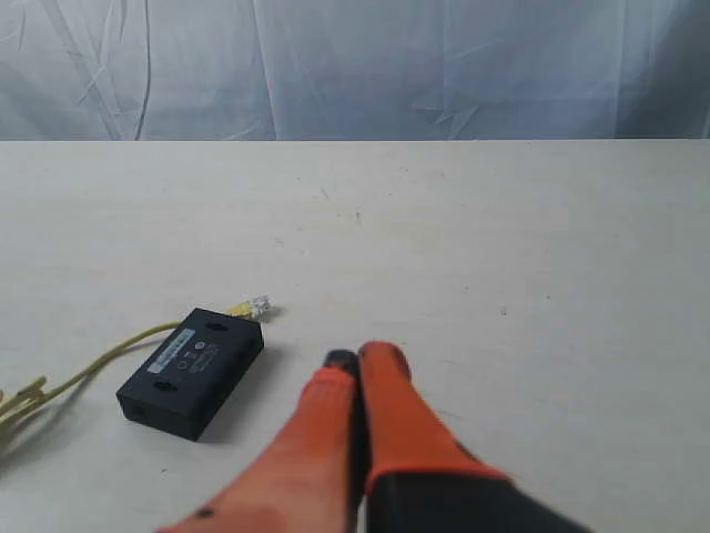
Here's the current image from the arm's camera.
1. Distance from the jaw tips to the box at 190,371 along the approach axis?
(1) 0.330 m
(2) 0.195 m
2
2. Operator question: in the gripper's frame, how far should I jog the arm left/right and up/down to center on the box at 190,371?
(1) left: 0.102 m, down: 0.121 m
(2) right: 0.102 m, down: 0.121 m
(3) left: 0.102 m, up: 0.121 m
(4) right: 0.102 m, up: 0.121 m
1
